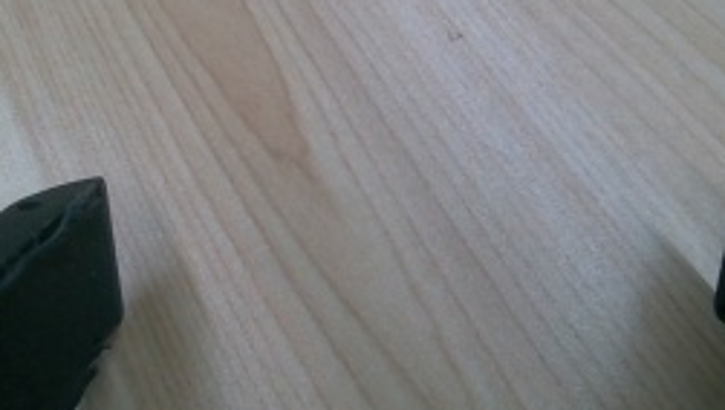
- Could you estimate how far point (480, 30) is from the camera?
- Somewhere near 11.7 centimeters.
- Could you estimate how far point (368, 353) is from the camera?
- Somewhere near 9.5 centimeters.
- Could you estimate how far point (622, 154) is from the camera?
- Somewhere near 10.7 centimeters.
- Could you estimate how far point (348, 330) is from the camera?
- Somewhere near 9.6 centimeters.
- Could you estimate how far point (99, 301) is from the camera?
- Somewhere near 7.8 centimeters.
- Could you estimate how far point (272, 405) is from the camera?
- Somewhere near 9.2 centimeters.
